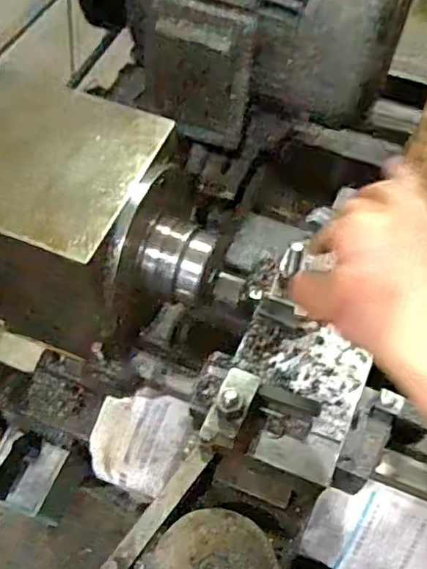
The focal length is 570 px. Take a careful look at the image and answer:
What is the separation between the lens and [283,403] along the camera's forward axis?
1.531 feet

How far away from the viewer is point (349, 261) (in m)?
0.34

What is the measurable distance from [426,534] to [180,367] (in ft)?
1.03

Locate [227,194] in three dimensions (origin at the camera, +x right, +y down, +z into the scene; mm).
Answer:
(18, -110, 767)

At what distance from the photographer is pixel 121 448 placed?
25.96 inches

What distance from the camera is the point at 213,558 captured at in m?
0.42

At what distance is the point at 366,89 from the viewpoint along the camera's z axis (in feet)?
2.34

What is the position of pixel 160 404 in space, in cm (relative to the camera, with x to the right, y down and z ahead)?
(-6.2, 14.2, 65.1)

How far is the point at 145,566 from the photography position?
0.42m

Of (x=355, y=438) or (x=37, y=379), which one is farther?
(x=37, y=379)

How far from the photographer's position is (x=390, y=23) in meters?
0.67

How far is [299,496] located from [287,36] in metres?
0.50

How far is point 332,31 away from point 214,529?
21.18 inches

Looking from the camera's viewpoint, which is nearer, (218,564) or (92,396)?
(218,564)

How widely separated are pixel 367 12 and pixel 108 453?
0.56m

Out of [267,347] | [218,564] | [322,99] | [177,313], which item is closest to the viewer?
[218,564]

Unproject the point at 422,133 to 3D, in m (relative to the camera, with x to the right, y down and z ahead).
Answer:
(0.198, -0.137, 0.577)

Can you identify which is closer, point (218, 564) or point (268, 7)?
point (218, 564)

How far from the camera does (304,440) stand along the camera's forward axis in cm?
45.4

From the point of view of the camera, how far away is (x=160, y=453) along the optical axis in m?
0.64

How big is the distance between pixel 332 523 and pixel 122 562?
265mm

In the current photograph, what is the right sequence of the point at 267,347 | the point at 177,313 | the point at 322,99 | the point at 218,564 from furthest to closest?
the point at 322,99 > the point at 177,313 > the point at 267,347 > the point at 218,564

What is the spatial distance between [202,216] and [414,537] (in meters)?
0.48
